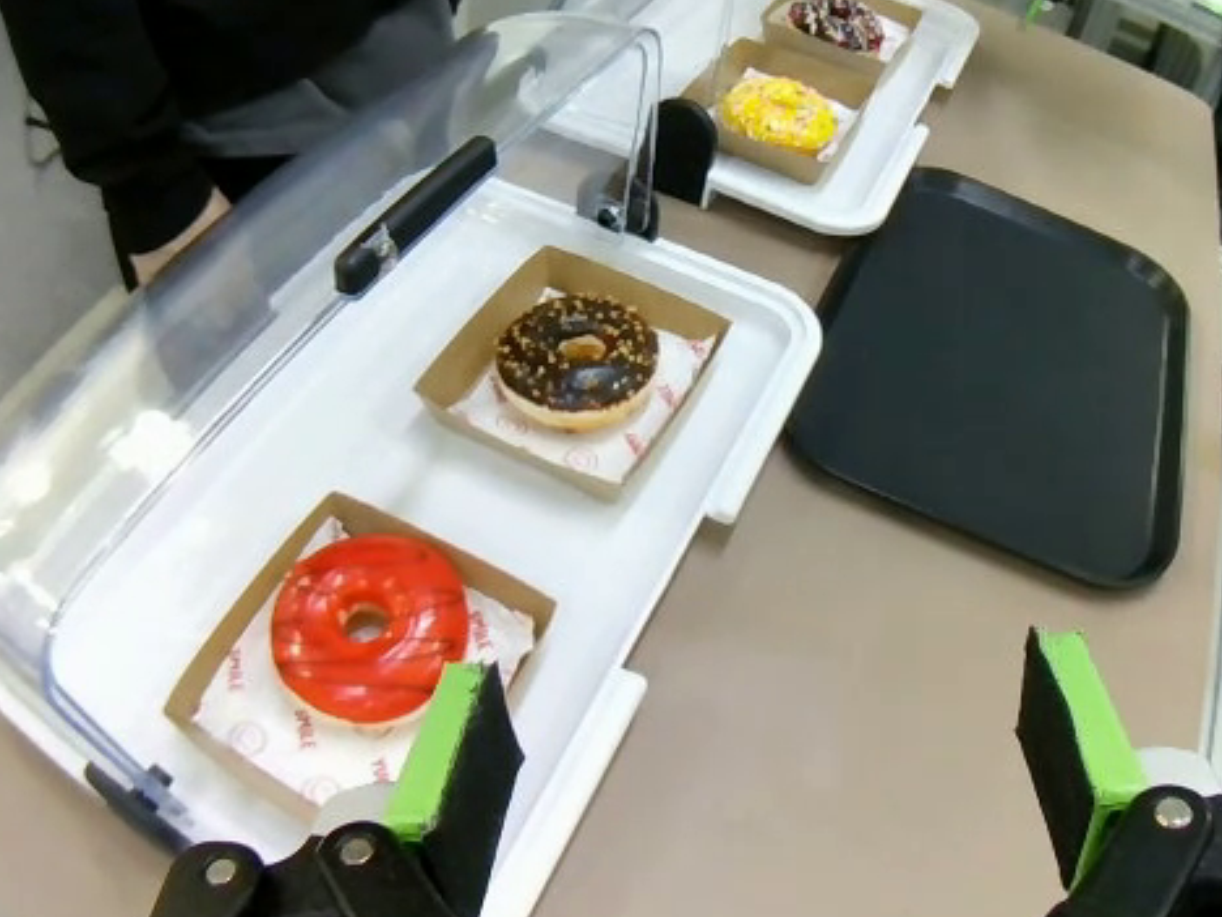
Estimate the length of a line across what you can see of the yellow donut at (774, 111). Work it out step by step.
Actual size: about 9.1 cm
Opposite edges: (723, 97), (834, 125)
Size in pixels = sqrt((834 - 723)^2 + (125 - 97)^2) = 114 px
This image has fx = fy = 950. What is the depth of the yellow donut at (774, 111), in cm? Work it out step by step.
Distance from the camera = focal length * actual size / size in pixels = 950 * 9.1 / 114 = 75.8 cm
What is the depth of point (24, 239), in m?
1.673
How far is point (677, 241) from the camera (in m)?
0.661
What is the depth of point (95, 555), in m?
0.247
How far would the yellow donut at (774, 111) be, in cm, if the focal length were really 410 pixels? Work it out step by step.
Distance from the camera = focal length * actual size / size in pixels = 410 * 9.1 / 114 = 32.7 cm
